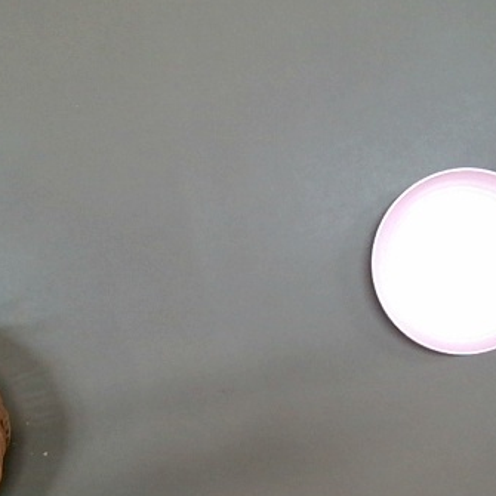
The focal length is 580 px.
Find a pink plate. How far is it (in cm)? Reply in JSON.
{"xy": [464, 256], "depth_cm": 61.5}
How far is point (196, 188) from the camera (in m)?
0.627
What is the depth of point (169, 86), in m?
0.618
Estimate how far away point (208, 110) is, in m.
0.619
